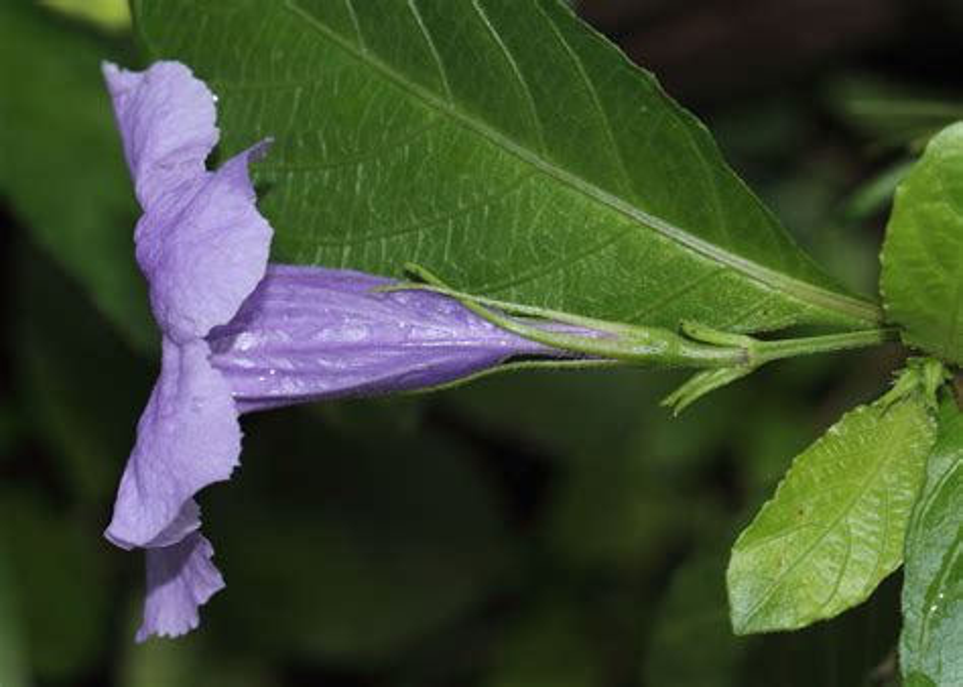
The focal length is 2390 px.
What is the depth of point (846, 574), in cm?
17.3
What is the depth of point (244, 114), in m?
0.194
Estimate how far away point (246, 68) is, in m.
0.194
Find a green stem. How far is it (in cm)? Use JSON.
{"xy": [819, 344], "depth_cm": 17.6}
